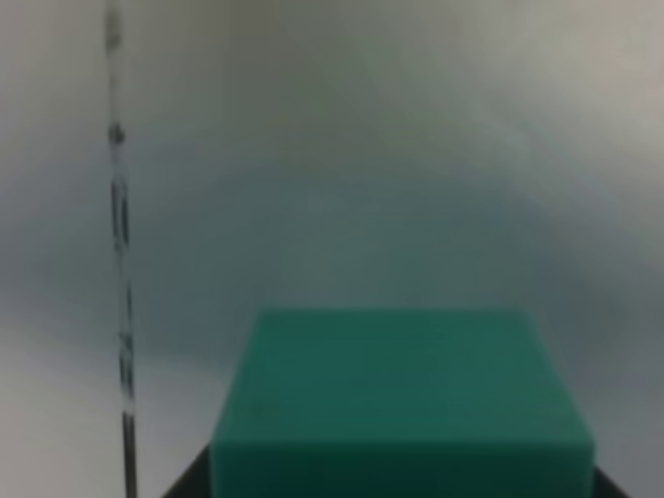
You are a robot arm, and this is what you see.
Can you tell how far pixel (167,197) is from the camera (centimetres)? About 16.5 cm
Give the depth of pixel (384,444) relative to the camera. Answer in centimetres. About 8.7 cm
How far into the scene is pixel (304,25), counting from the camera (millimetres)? About 151 mm
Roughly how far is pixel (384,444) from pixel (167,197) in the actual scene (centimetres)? About 9.2 cm
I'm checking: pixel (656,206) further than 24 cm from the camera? Nope
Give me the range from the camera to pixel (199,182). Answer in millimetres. About 163 mm
